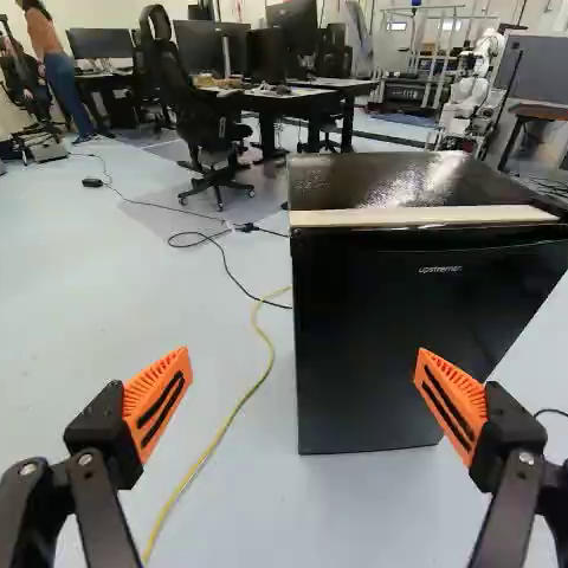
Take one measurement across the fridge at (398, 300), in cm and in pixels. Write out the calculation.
True span ~ 45.2 cm
Endpoints: (292, 305), (548, 295)
Span in pixels = sqrt((548 - 292)**2 + (305 - 295)**2) = 256 px
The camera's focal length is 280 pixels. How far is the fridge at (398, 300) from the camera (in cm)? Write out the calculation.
Depth = focal length * true span / span in pixels = 280 * 45.2 / 256 = 49.4 cm
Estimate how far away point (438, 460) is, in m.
0.88
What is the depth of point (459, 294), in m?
0.47
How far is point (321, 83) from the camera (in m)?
2.04
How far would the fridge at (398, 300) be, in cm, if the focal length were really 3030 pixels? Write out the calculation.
Depth = focal length * true span / span in pixels = 3030 * 45.2 / 256 = 535.0 cm
